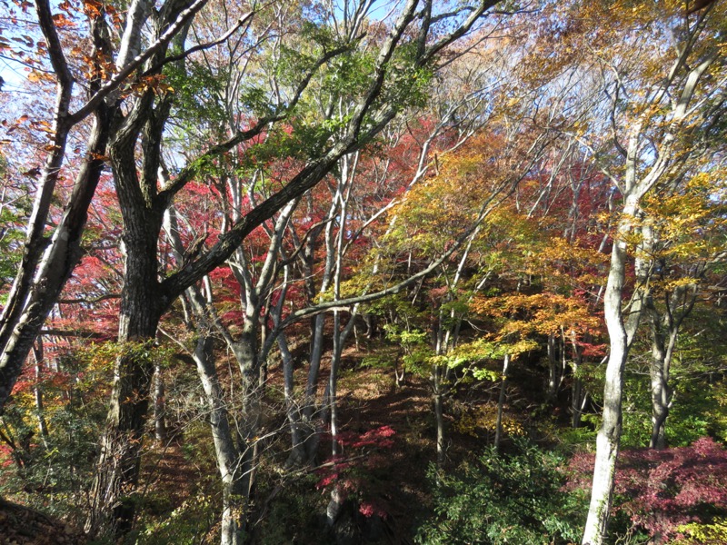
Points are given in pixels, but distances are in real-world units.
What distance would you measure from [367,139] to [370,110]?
0.46m

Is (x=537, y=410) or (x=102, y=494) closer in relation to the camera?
(x=102, y=494)

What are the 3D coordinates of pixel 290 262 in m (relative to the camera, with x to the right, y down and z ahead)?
(-1.32, -0.19, 6.30)

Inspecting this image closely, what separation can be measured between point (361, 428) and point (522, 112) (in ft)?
31.7

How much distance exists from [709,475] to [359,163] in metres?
9.66

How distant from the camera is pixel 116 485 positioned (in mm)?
3865

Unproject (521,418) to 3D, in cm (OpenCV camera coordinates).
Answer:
(480, 444, 1065)

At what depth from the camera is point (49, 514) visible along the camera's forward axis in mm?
3725

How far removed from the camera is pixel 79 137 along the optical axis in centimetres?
736

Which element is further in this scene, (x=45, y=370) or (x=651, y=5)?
(x=45, y=370)

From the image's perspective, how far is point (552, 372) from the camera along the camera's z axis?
11.1 metres

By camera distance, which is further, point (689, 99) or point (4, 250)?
point (4, 250)

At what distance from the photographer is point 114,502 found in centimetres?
375

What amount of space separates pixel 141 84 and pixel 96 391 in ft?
17.4

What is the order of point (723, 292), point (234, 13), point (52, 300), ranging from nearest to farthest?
point (52, 300)
point (234, 13)
point (723, 292)

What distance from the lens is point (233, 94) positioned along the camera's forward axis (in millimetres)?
6695

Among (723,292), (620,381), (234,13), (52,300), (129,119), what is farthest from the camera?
(723,292)

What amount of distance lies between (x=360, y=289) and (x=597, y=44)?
7.01 metres

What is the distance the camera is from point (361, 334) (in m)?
14.0

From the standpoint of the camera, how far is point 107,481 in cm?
383

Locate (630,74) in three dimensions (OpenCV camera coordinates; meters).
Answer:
(5.46, -4.07, 7.16)

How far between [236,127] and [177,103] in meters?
1.54

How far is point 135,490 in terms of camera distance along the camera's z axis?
4.35 meters
